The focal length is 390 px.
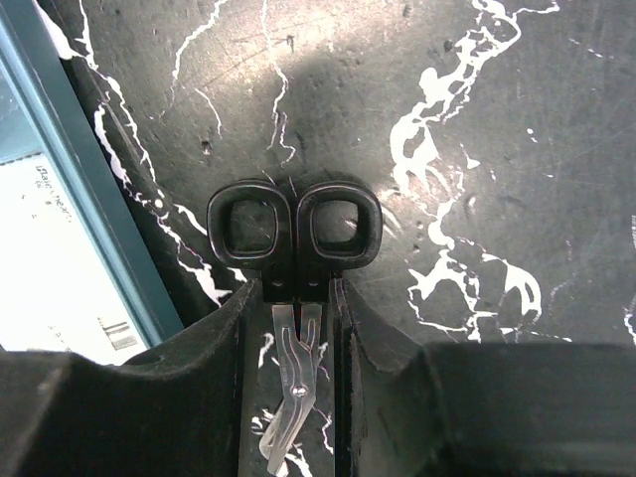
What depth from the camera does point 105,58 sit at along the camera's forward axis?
124 mm

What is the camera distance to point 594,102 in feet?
0.439

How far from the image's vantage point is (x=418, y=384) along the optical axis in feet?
0.131

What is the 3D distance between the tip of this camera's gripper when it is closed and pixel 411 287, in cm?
4.6

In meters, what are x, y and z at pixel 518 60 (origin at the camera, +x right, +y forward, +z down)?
(0.066, 0.128, -0.060)

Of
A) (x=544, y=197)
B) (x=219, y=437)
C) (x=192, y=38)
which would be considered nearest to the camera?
(x=219, y=437)

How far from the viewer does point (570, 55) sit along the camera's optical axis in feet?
0.421

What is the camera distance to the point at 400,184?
0.466 feet

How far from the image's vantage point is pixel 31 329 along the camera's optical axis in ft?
0.510

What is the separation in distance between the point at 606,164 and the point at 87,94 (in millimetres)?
183

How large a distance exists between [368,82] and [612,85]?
0.084 metres

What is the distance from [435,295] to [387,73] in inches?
3.42

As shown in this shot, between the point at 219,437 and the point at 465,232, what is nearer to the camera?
the point at 219,437

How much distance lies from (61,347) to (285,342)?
0.302 feet

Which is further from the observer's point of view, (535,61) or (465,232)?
(465,232)

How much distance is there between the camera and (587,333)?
168 mm

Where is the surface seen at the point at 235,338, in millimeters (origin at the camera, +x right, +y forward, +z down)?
(-19, 90, 22)

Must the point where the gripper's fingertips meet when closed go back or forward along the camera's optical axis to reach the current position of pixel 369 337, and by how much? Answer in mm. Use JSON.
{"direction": "back", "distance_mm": 62}

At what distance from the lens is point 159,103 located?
0.129 meters

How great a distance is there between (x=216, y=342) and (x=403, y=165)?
91 millimetres

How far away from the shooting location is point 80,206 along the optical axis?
115 millimetres

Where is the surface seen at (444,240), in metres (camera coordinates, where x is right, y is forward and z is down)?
(0.048, 0.150, 0.000)

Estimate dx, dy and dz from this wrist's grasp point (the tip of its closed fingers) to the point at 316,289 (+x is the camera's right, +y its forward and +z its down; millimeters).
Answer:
(7, -3, 1)

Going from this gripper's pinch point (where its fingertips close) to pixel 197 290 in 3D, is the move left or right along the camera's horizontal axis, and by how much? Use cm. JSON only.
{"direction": "left", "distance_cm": 4.0}

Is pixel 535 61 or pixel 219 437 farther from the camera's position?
pixel 535 61

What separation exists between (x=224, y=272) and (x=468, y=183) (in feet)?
0.321

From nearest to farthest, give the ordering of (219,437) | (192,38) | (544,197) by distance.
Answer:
1. (219,437)
2. (192,38)
3. (544,197)
